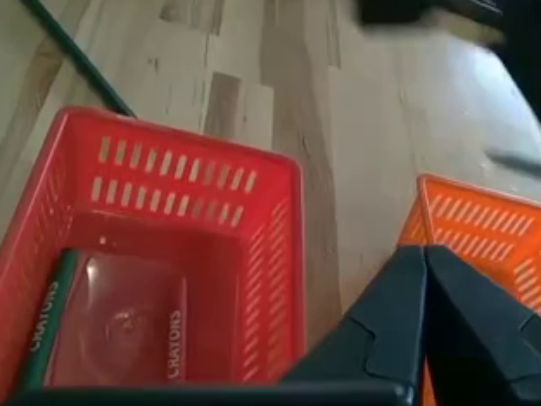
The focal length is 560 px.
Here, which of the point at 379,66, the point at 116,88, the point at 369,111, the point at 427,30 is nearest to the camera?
the point at 116,88

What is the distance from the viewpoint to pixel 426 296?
3.19 inches

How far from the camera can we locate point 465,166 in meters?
0.427

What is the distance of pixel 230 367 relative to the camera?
0.271 metres

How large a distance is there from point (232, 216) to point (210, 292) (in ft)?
0.139

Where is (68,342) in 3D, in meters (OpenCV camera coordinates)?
(-0.084, 0.059, 0.260)

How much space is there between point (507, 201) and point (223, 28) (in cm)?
24.7

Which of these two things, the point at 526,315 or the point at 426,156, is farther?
the point at 426,156

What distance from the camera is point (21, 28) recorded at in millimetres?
365

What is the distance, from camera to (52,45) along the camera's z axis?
1.194ft

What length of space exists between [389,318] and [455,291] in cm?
1.4

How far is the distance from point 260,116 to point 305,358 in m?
0.330

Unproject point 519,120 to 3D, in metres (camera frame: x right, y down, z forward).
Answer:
(0.236, -0.079, 0.497)

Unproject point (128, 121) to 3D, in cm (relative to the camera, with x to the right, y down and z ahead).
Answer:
(-6.4, -3.8, 27.2)

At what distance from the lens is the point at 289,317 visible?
0.241 metres

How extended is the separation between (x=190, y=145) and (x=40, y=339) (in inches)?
4.06

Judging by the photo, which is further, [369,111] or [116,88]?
[369,111]

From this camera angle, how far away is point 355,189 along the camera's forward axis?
0.373 metres

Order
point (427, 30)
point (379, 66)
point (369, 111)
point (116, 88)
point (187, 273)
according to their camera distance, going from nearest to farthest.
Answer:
point (187, 273) → point (116, 88) → point (369, 111) → point (379, 66) → point (427, 30)

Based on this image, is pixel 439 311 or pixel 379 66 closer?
pixel 439 311

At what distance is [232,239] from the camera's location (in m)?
0.313

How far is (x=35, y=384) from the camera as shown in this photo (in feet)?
0.790

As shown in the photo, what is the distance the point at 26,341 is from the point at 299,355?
0.111 meters
